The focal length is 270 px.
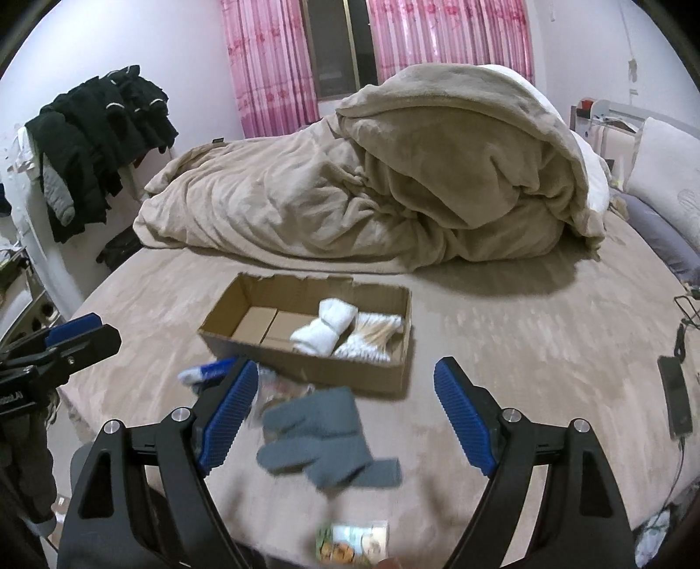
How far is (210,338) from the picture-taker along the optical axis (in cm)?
30.1

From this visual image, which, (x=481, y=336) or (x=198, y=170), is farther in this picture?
(x=198, y=170)

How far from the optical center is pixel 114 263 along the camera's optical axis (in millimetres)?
1244

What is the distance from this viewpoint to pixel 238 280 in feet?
1.28

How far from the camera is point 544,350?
0.30 metres

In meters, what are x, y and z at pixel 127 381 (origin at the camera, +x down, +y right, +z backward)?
(0.156, -0.359, -0.315)

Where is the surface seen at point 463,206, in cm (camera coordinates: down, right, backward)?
(-12.2, 17.8, -36.8)

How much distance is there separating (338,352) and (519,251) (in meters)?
0.40

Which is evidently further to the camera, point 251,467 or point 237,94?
point 237,94

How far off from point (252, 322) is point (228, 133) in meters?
2.89

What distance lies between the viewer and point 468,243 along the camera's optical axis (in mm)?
444

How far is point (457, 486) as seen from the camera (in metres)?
0.19

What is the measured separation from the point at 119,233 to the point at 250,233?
1.71 meters

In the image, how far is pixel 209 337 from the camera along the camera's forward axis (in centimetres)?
30.0

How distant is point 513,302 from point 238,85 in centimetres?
324.9

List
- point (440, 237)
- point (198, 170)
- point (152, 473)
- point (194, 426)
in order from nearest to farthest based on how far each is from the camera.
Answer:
point (194, 426) → point (152, 473) → point (440, 237) → point (198, 170)

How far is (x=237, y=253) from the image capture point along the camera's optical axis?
558 millimetres

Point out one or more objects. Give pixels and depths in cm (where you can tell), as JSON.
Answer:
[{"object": "phone", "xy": [675, 401]}, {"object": "box", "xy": [306, 367], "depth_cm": 28.9}, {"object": "white roll", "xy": [325, 325], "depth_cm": 34.0}, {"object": "beige quilt", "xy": [393, 188], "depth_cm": 41.0}]
